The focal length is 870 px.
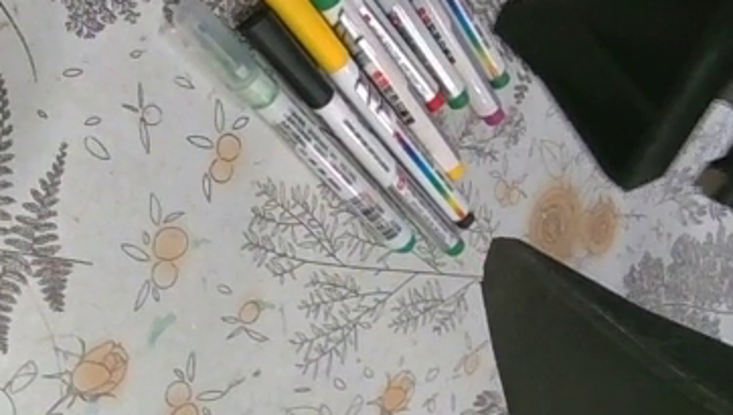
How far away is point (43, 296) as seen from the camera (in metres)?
0.24

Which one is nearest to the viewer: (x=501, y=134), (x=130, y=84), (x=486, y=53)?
(x=130, y=84)

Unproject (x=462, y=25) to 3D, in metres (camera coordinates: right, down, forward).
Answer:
(0.037, -0.072, 0.345)

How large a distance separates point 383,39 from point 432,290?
0.366 ft

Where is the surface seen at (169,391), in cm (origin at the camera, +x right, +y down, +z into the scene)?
(-6.5, 6.0, 28.2)

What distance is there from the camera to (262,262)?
0.986 feet

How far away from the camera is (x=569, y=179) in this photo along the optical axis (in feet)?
1.41

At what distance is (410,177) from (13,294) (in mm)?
160

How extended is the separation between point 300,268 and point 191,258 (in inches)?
1.89

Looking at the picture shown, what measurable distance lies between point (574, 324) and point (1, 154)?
0.561ft

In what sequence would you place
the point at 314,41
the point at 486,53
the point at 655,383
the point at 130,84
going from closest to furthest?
the point at 655,383 < the point at 130,84 < the point at 314,41 < the point at 486,53

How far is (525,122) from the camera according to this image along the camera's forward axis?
1.303ft

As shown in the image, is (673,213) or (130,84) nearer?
(130,84)

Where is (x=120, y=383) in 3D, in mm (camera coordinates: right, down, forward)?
(-77, 55, 267)

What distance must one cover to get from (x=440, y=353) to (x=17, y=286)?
195mm

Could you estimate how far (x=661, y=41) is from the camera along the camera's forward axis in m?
0.25

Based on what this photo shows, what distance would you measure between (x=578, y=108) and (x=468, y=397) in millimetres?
171

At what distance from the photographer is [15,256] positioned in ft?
0.77

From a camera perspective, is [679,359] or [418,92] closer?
[679,359]

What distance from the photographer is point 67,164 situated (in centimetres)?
24.2

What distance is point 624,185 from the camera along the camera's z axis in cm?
25.9

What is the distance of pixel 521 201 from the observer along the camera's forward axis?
1.324ft

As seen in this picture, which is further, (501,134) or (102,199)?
(501,134)
